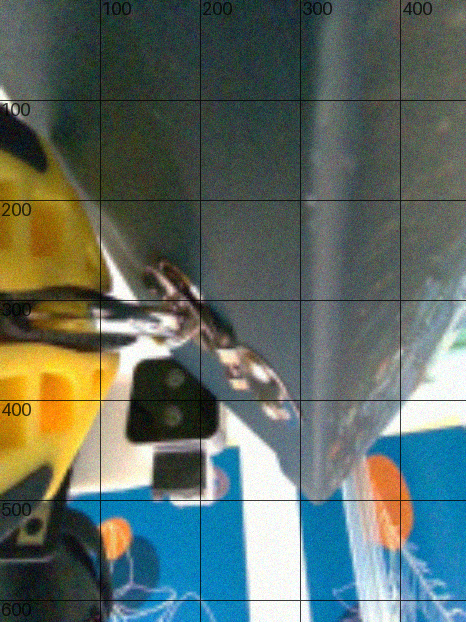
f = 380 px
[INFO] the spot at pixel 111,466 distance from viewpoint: 17.5 cm
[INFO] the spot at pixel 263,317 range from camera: 6.2 cm
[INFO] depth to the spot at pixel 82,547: 20.3 cm
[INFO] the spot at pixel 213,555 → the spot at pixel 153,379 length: 61.1 cm
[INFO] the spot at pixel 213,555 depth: 65.3 cm
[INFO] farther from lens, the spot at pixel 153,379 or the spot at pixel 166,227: the spot at pixel 153,379
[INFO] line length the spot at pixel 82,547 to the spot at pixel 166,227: 20.6 cm
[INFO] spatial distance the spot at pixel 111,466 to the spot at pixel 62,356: 12.8 cm
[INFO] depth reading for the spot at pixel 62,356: 6.7 cm
